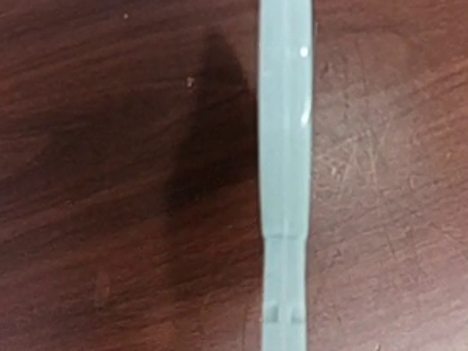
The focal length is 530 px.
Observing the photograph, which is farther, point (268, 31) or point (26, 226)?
point (26, 226)

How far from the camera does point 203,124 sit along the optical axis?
0.826ft

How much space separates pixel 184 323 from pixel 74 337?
53 millimetres

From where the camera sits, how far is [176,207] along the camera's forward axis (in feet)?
0.808

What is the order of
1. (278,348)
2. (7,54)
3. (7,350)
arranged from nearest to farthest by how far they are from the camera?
(278,348), (7,350), (7,54)

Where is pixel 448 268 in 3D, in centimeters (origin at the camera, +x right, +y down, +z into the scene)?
(10.4, 4.8, 24.2)

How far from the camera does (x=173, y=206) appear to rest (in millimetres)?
246

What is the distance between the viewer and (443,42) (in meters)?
0.258

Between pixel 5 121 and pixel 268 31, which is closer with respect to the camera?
pixel 268 31

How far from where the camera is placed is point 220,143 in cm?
25.0

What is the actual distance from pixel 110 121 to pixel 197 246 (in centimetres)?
7.3

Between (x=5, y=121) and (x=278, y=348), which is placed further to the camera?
(x=5, y=121)

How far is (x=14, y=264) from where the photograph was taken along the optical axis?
242 millimetres

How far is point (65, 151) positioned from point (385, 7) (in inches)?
7.10

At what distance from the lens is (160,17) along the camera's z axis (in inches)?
10.22

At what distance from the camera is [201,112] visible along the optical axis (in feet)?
0.828

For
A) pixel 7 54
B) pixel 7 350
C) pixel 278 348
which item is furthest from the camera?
pixel 7 54

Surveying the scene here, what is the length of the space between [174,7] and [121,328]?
0.161 metres

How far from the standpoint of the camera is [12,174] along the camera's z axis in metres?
0.248

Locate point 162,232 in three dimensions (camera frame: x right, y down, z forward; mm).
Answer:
(-33, 27, 245)

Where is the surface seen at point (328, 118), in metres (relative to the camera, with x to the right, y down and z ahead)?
(0.046, -0.028, 0.252)

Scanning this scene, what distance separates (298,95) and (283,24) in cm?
1.4

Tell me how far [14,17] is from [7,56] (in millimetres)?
22
